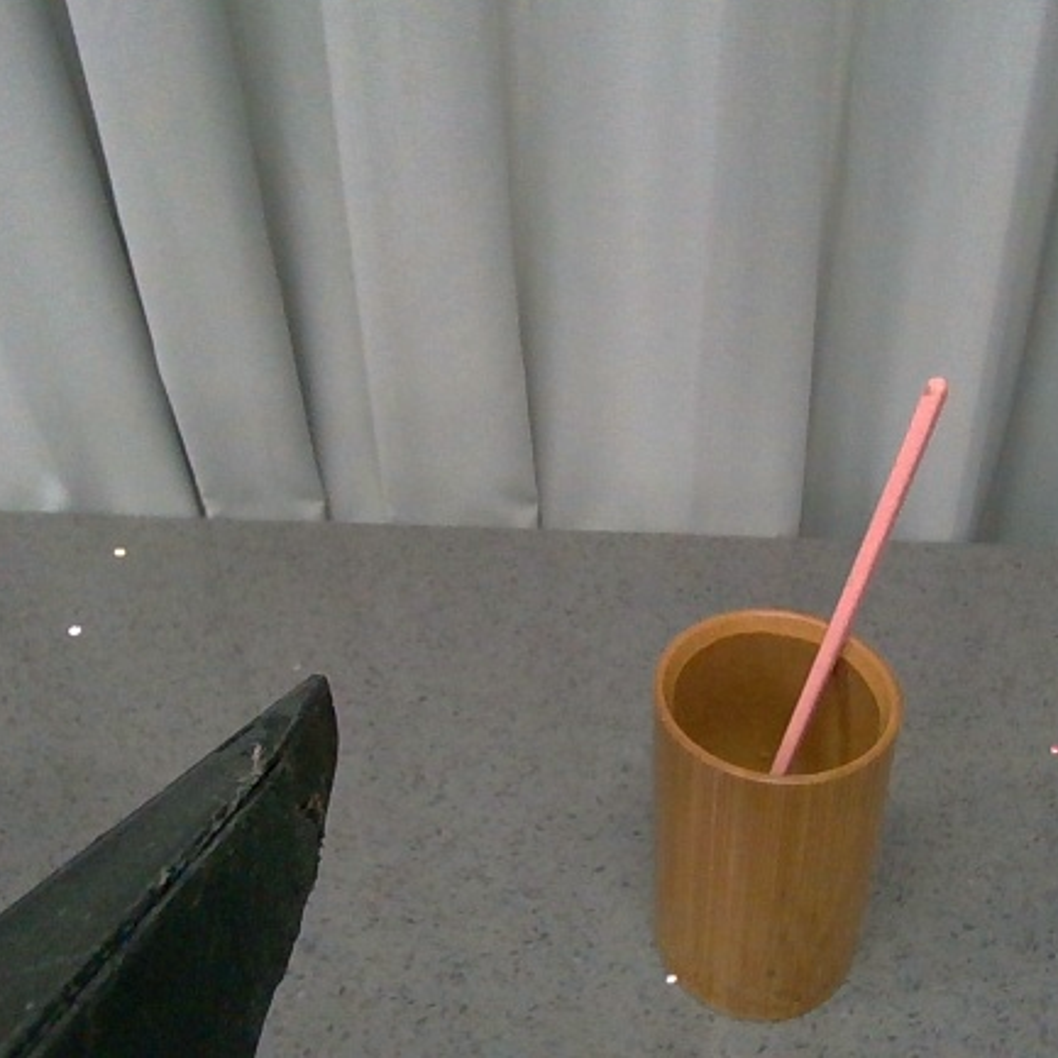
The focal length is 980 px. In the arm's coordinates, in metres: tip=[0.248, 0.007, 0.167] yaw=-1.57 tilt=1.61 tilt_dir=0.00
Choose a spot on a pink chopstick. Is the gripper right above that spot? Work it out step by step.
Pink chopstick: at (932, 404)
Going straight down, the gripper lands: below the image
Gap right in the image ≈ 0.088 m
Gap up in the image ≈ 0.222 m
Image right, in the arm's axes = (cos(yaw), sin(yaw)) = (cos(-1.57), sin(-1.57)) = (0.001, -1.000)
Image up, in the arm's axes = (-sin(yaw), cos(yaw)) = (1.000, 0.001)
Move = gap right · image right + gap up · image up = 0.088 · (0.001, -1.000) + 0.222 · (1.000, 0.001) = (0.222, -0.088) m
Target = tip + move = (0.248, 0.007) + (0.222, -0.088) = (0.470, -0.081) m
Length of the move = √(0.222² + (-0.088)²) = 0.239 m
Lined up (within 0.02 m)? 0.239 ≥ 0.02, so no
